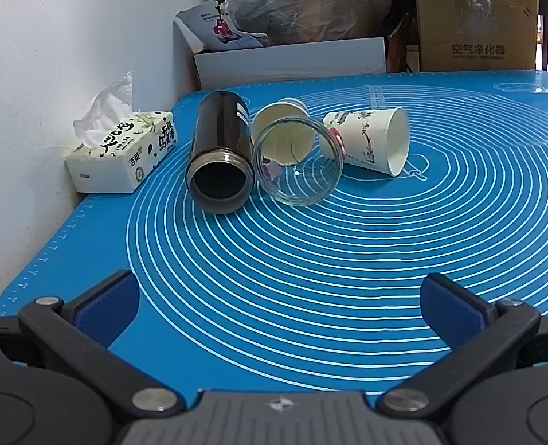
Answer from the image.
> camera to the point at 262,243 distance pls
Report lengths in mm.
approx. 361 mm
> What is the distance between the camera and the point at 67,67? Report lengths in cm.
approx. 45.2 cm
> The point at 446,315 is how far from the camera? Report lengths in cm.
approx. 12.0 cm
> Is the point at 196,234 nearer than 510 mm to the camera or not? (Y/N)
Y
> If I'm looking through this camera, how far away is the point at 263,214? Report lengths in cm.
approx. 39.6 cm
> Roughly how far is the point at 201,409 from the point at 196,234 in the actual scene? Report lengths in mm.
approx. 328 mm
